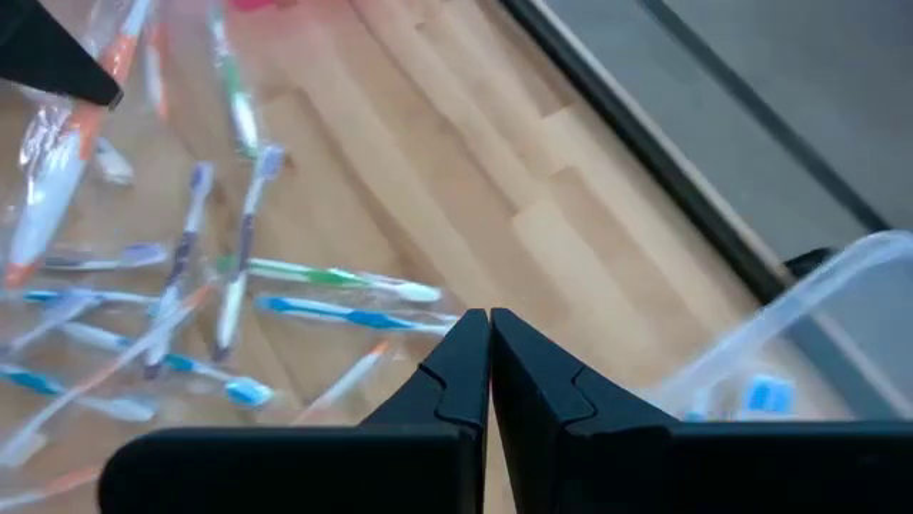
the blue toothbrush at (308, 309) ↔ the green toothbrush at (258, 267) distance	56mm.
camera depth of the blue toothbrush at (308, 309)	368mm.
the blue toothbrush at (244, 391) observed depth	338mm.
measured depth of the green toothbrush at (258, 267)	378mm.
